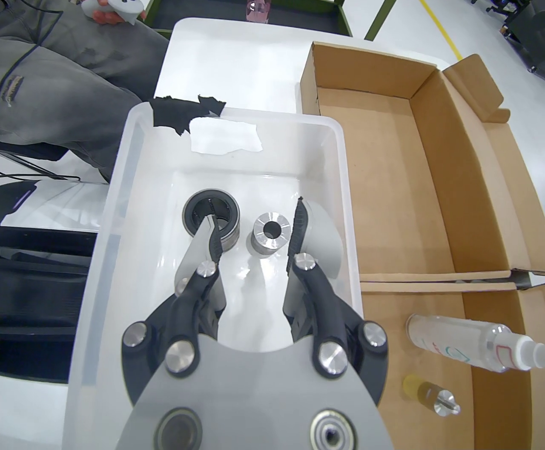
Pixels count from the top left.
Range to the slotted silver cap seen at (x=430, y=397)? 18.1 cm.
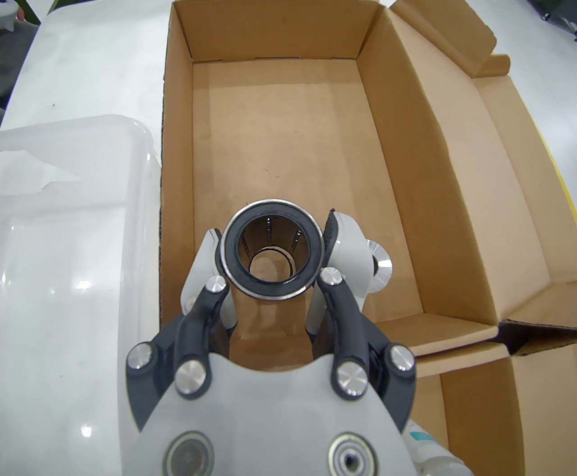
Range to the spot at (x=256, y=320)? 18.5 cm.
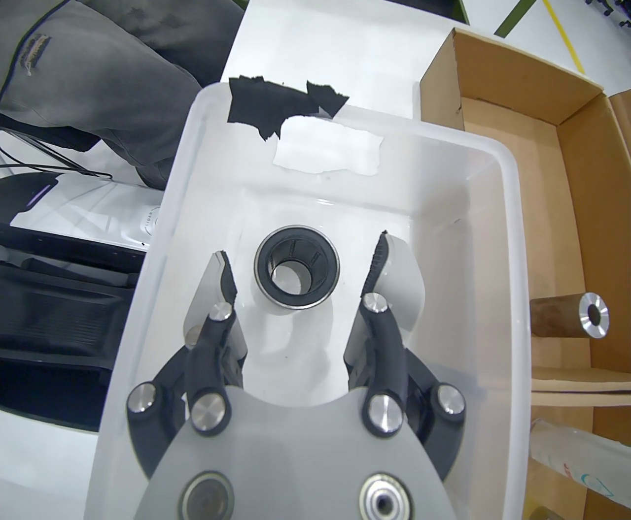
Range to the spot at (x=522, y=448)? 10.3 cm.
